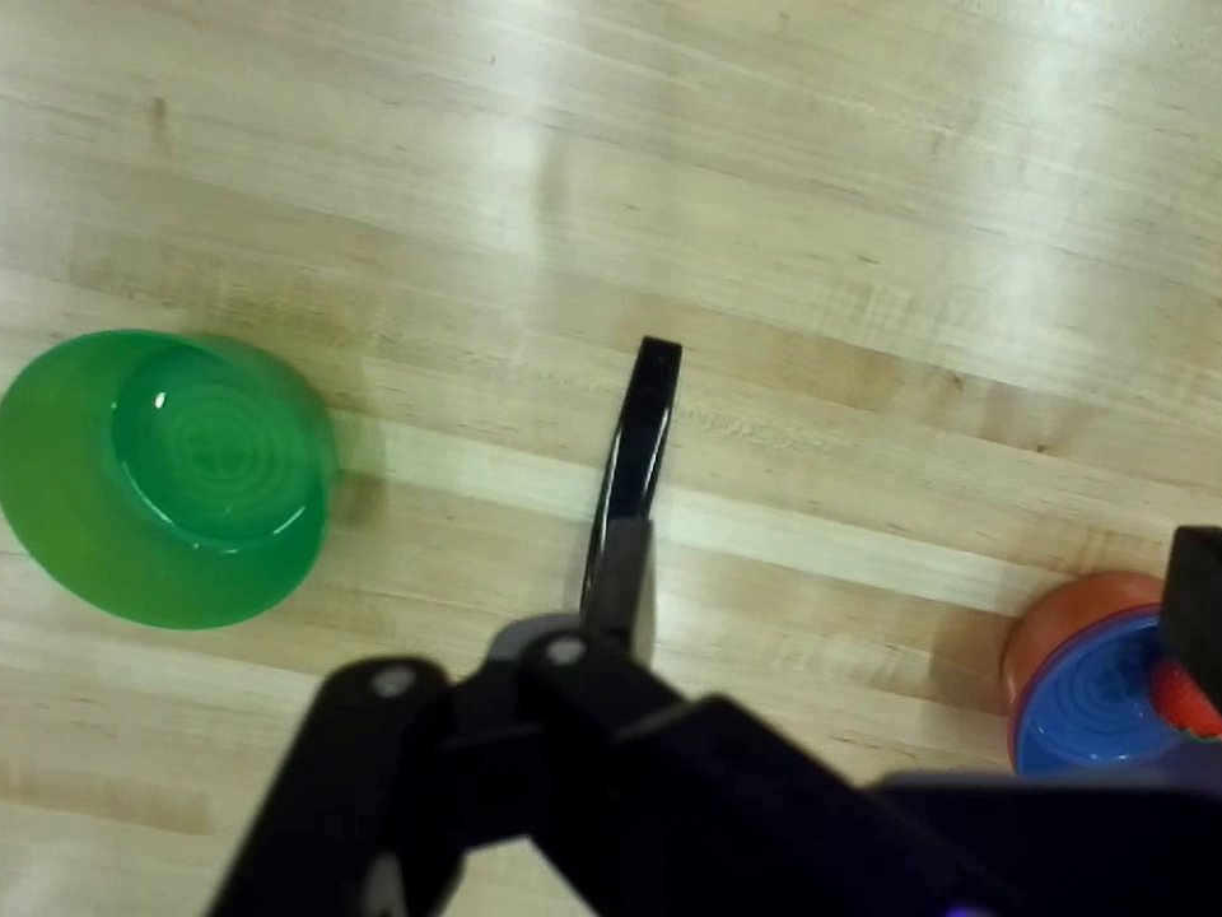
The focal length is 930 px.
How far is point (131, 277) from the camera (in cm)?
36.0
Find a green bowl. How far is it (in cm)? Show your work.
Position in the image: (162, 437)
Endpoints: (150, 624), (173, 335)
Size in pixels = sqrt((173 - 150)**2 + (624 - 335)**2) = 290 px
True size ~ 11.3 cm
Distance from the camera = focal length * true size / size in pixels = 930 * 11.3 / 290 = 36.2 cm
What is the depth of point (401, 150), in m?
0.349
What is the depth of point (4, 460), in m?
0.339
